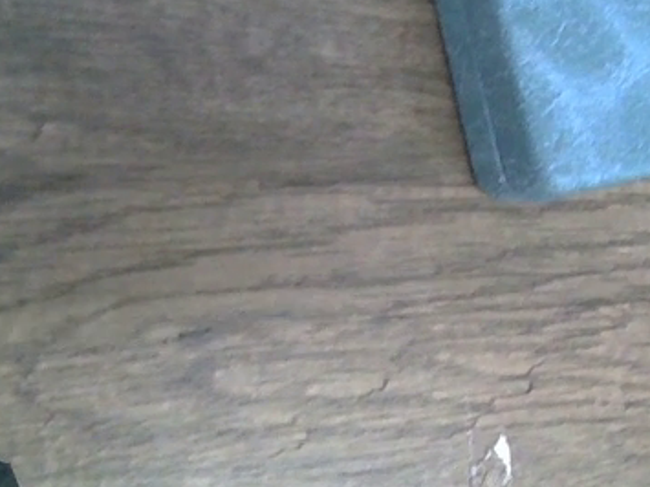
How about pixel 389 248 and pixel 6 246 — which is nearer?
pixel 6 246

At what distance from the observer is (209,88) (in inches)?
7.51

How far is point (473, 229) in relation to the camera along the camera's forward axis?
20.8cm

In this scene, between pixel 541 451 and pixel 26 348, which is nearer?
pixel 26 348

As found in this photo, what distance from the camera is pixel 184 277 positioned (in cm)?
18.4

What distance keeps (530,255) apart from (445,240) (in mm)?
28

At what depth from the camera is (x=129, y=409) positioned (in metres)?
0.177

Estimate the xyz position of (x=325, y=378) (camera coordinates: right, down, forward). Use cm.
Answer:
(0.0, 3.6, 19.1)

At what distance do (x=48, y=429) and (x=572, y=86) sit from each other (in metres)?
0.154

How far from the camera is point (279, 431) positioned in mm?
187

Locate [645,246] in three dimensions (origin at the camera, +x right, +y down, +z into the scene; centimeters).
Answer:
(10.1, 0.1, 22.3)

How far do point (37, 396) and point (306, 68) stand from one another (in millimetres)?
109

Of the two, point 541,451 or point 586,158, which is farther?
point 541,451

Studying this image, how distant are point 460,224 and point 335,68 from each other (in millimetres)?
57

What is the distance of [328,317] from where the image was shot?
19.3 centimetres

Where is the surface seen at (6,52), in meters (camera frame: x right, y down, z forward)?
(-0.079, -0.047, 0.178)

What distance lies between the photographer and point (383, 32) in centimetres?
20.6

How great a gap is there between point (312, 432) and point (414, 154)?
82 mm

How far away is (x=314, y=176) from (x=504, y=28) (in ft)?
0.205

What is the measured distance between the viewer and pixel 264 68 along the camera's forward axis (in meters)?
0.196

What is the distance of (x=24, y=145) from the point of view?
0.177 meters
